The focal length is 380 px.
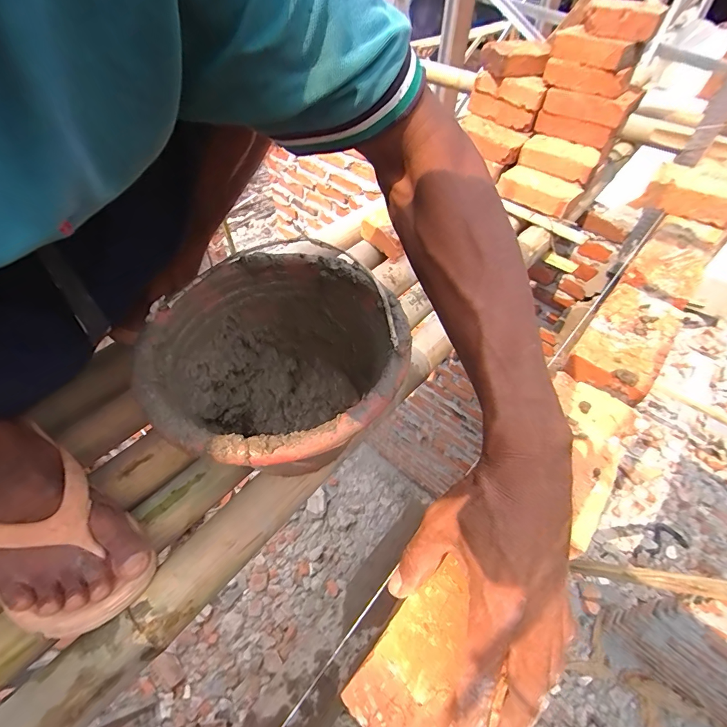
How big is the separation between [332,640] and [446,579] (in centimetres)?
207.5

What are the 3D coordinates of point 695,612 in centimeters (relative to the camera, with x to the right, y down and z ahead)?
(128.0, 96.2, 148.2)

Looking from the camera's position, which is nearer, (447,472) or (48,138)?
(48,138)

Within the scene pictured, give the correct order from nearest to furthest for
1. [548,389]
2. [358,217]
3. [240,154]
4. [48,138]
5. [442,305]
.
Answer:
[48,138] → [548,389] → [442,305] → [240,154] → [358,217]

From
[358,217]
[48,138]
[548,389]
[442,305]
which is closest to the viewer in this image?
[48,138]

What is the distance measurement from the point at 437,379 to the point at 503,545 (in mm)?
1535

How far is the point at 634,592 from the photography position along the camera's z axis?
2.09 metres

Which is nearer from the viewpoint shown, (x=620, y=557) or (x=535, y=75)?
(x=535, y=75)

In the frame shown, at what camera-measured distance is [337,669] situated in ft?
6.10

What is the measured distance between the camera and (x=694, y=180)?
1.993 feet

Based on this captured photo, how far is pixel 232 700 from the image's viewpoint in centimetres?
179.4

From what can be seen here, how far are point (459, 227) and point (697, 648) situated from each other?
88.38 inches

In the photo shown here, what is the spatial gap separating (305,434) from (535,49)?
1.05 metres

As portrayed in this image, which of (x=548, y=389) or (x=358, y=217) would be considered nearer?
(x=548, y=389)

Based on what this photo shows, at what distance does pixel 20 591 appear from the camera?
33.4cm

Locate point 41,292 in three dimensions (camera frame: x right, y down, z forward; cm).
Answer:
(-25.2, -5.5, 30.0)

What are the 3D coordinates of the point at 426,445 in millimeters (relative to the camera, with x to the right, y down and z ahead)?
(339, 440, 2069)

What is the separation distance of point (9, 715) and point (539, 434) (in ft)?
1.49

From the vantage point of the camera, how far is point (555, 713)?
1809 mm

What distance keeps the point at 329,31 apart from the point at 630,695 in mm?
2712

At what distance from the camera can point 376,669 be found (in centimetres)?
23.9

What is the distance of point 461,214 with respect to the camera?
254 mm

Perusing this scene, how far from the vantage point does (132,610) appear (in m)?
0.35
